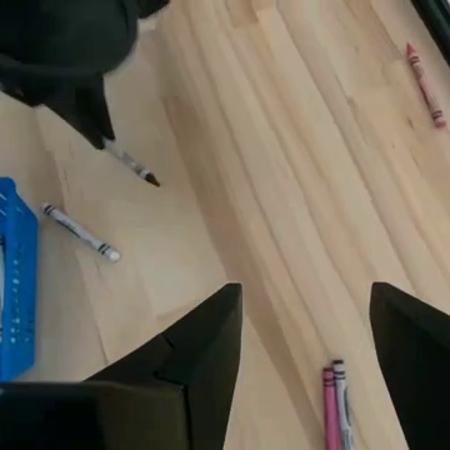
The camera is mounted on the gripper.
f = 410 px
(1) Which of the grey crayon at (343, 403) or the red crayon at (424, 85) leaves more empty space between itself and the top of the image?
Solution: the grey crayon
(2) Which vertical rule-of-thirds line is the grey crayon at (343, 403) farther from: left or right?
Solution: left
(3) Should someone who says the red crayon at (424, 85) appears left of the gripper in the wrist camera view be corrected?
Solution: yes
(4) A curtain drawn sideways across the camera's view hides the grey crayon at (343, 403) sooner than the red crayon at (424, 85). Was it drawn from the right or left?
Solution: left
